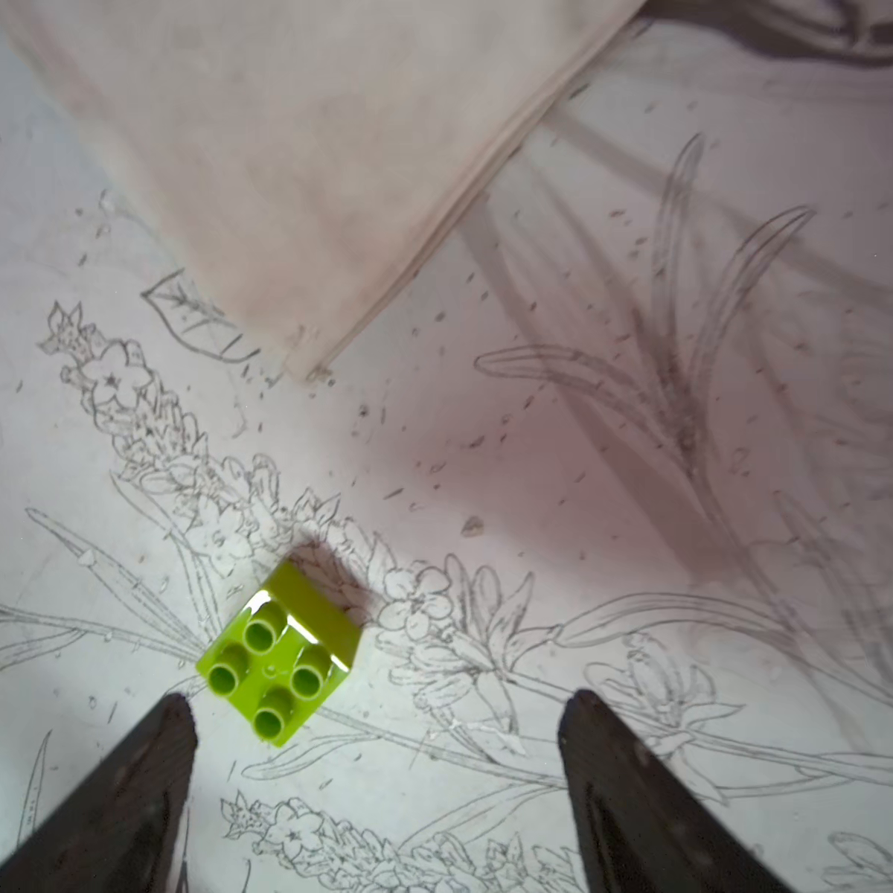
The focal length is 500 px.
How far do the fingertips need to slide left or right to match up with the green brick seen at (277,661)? Close to 2.7 cm left.
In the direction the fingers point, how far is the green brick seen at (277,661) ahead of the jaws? I'd say 3.1 cm.
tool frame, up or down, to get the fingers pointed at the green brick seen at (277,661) Move down.
